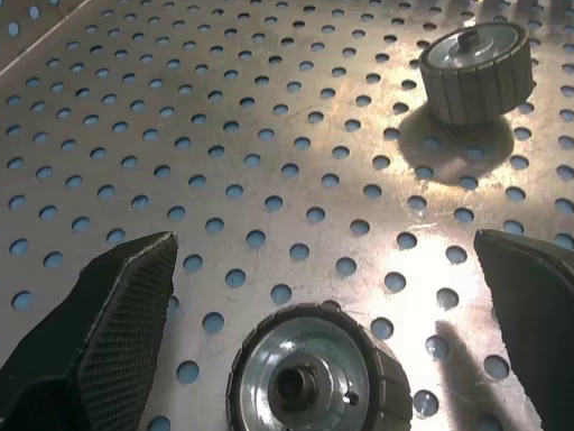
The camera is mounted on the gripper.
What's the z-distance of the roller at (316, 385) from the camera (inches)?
3.5 in
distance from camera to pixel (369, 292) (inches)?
5.1 in
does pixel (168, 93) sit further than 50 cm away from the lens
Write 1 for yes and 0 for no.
0
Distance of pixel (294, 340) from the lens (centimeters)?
9.6 cm
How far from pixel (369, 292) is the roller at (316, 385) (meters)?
0.046 m
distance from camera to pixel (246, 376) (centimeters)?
9.4 cm
